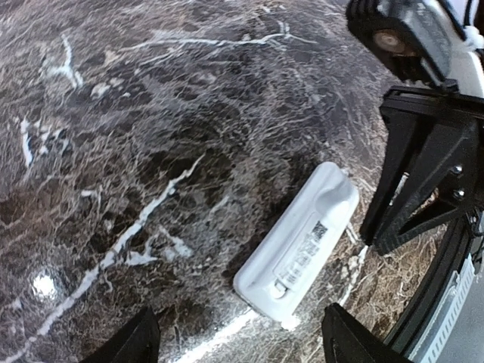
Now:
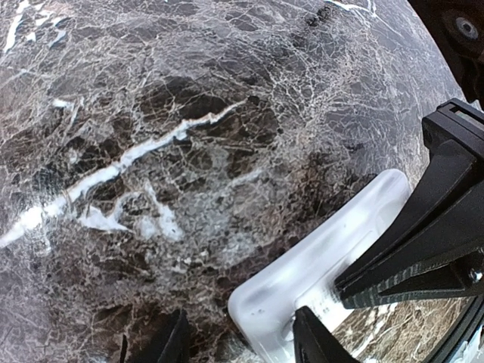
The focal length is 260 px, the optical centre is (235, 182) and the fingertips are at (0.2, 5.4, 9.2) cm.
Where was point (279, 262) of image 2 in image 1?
[258, 250]
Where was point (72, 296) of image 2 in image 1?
[135, 312]
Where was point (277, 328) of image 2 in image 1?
[268, 292]
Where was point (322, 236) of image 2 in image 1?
[281, 226]
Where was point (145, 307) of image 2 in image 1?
[183, 303]
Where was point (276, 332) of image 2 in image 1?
[269, 294]
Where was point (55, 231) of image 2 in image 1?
[112, 274]
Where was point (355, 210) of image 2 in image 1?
[300, 202]
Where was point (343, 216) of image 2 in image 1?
[292, 208]
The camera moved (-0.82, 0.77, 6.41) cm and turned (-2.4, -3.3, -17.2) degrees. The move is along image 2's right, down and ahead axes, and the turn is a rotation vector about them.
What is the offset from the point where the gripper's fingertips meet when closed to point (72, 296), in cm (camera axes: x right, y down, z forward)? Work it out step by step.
Same point in image 1: (135, 312)
Lens distortion: too large to triangulate
Depth ≈ 8.7 cm
Right of the camera ≈ -6.8 cm
Down from the camera ≈ 4.8 cm
From the fingertips = (right, down, depth) - fingertips = (-6.8, 4.8, 8.7) - (0.2, 5.4, 9.2) = (-7.0, -0.6, -0.5) cm
Between the fingers? no
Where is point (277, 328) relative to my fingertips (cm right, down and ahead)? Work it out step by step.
Same point in image 1: (268, 292)
Lens distortion: too large to triangulate
Depth ≈ 9.3 cm
Right of the camera ≈ 1.7 cm
Down from the camera ≈ 5.9 cm
From the fingertips = (right, down, depth) - fingertips = (1.7, 5.9, 9.3) - (0.2, 5.4, 9.2) = (1.5, 0.5, 0.1) cm
Between the fingers? yes
